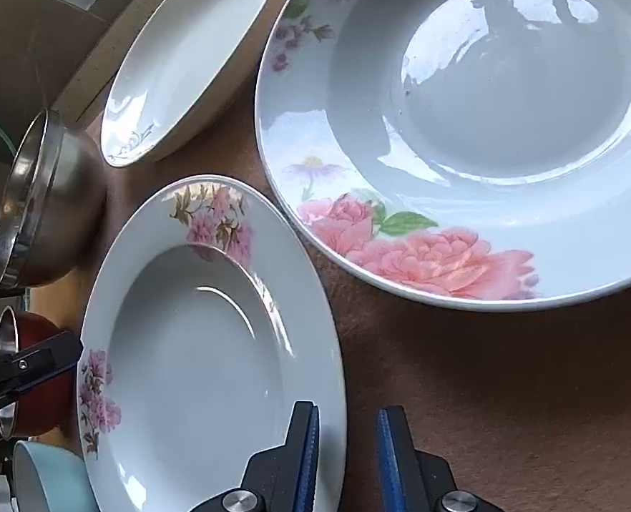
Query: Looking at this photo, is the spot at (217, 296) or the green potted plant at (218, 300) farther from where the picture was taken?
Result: I can't find the green potted plant in this picture.
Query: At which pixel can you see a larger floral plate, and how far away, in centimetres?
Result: (519, 83), 13.1 cm
